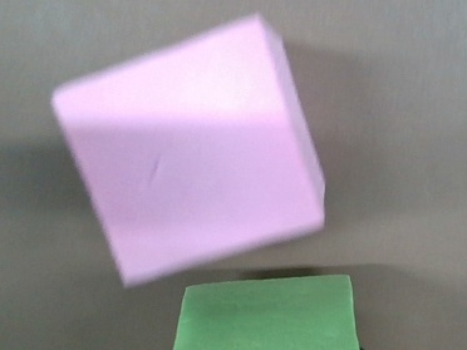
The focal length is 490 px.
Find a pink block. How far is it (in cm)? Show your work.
Position in the image: (187, 134)
Edges: (159, 52), (233, 253)
Span in pixels = √((233 - 159)² + (253 - 52)²) = 214 px
Real span ≈ 5.6 cm
Depth = focal length · real span / span in pixels = 490 · 5.6 / 214 = 12.8 cm
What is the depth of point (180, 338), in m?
0.142
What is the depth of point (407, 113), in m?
0.186
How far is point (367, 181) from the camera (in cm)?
19.2
